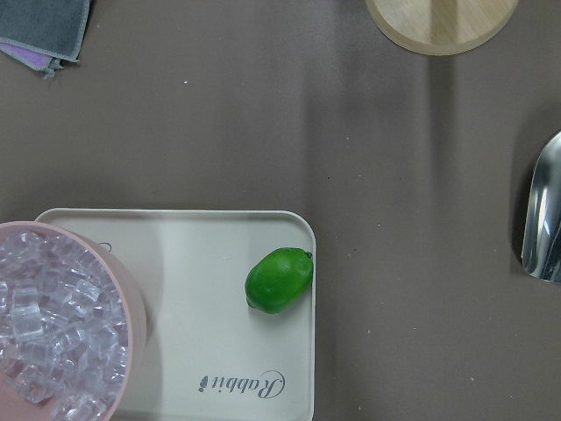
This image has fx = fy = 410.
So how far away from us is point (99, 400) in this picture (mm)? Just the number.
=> 351
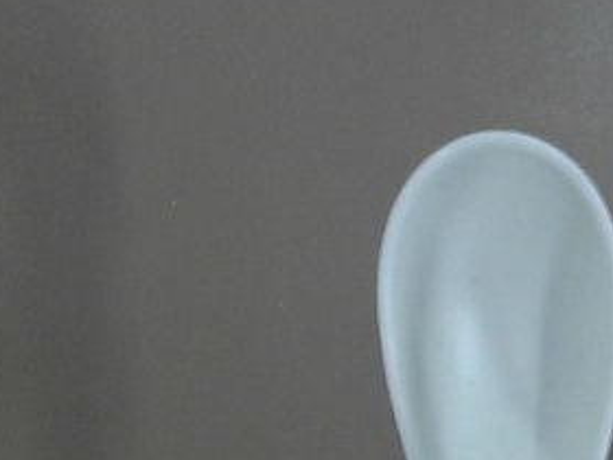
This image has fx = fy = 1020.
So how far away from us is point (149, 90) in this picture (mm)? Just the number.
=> 308
